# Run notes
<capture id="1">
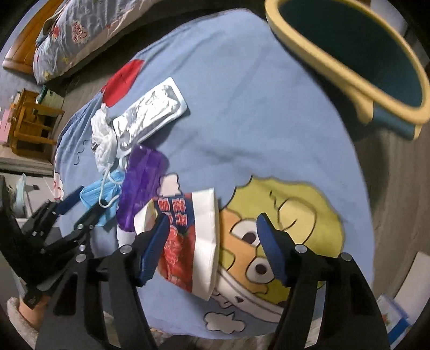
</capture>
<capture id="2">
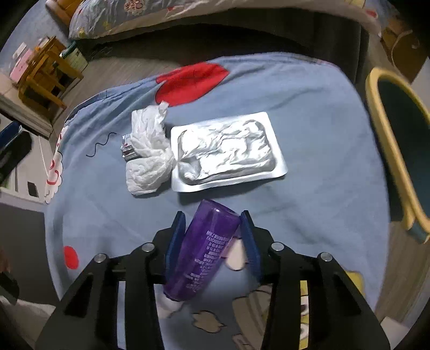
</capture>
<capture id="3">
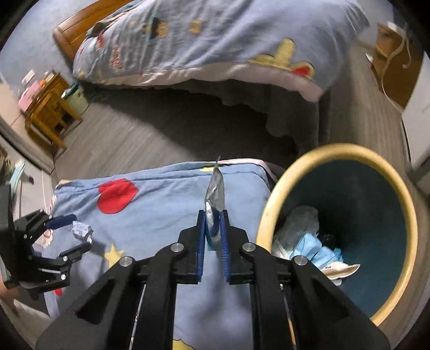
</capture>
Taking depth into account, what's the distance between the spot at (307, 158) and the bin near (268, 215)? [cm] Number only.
8.5
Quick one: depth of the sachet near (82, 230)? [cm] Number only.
18.1
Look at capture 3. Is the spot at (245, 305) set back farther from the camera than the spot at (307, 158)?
No.
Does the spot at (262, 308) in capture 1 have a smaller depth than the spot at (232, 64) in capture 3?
Yes.
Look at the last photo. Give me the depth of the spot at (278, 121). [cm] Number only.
33.4
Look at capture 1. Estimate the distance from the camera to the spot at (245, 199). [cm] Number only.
13.4
